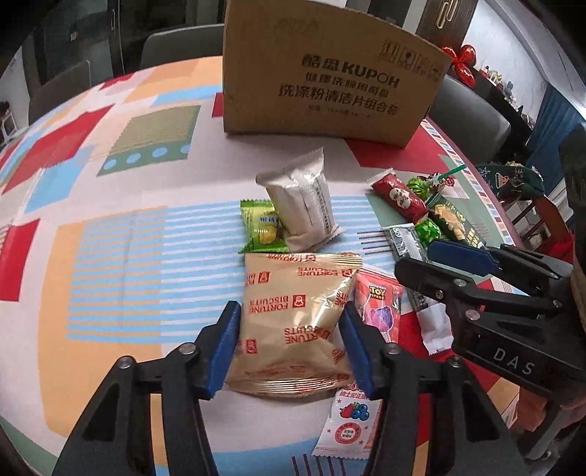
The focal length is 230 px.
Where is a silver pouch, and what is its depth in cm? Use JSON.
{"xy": [303, 199], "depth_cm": 12.8}
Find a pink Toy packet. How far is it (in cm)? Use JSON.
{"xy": [378, 303], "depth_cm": 13.0}
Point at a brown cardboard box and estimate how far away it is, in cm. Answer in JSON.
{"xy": [329, 77], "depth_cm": 16.2}
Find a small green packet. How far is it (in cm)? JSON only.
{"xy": [262, 225], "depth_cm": 14.1}
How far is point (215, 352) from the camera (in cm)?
7.6
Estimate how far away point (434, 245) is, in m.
0.146
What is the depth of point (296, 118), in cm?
20.3
